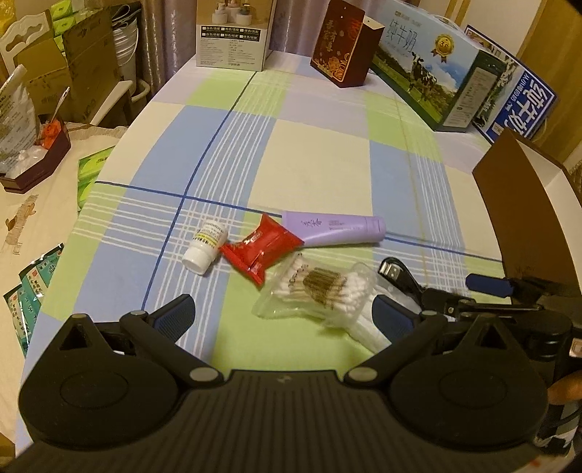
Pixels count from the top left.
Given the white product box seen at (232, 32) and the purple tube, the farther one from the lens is the white product box.
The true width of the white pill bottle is 28mm.
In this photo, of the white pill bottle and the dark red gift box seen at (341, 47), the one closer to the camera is the white pill bottle.
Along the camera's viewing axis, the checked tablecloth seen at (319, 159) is 348mm out.
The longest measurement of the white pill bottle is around 51mm.
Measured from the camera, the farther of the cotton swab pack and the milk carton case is the milk carton case.
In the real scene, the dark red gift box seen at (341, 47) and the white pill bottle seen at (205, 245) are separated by 430mm, point to point.
